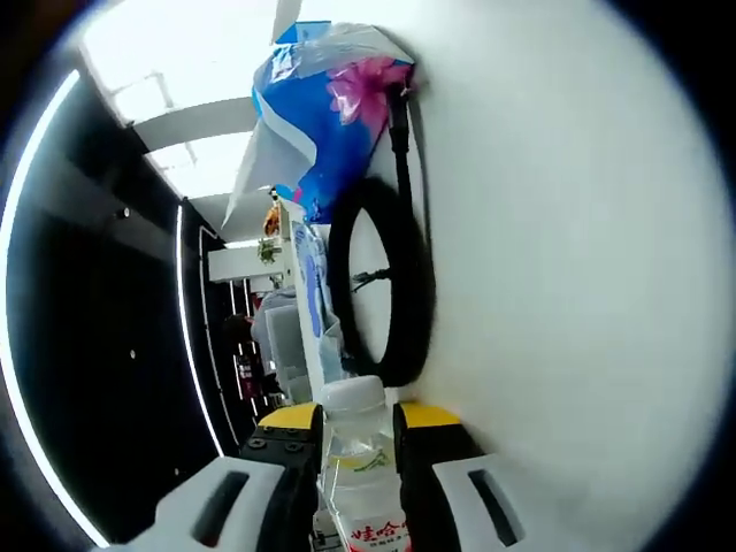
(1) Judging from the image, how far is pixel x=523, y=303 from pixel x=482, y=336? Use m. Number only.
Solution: 0.023
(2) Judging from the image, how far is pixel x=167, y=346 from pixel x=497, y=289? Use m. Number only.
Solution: 4.748
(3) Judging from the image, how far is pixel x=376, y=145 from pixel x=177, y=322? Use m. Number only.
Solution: 4.979
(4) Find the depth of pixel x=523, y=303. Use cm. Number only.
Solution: 6.1
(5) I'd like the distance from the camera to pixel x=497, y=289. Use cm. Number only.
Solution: 7.1
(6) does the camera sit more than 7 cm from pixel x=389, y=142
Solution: Yes
